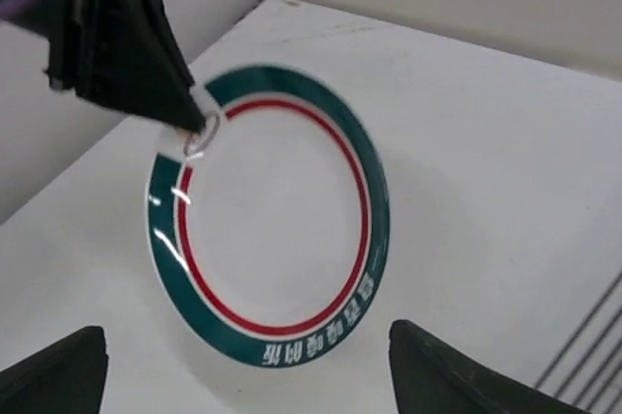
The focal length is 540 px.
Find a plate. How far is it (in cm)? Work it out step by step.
Position in the image: (268, 205)
Edge pixels: (267, 66), (267, 366)
Size in pixels = 366 − 66 = 300 px
Physical size ≈ 18.9 cm
Depth = focal length × physical size / size in pixels = 540 × 18.9 / 300 = 34.0 cm
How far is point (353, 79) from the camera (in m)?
0.668
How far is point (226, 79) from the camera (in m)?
0.350
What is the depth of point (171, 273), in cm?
38.9
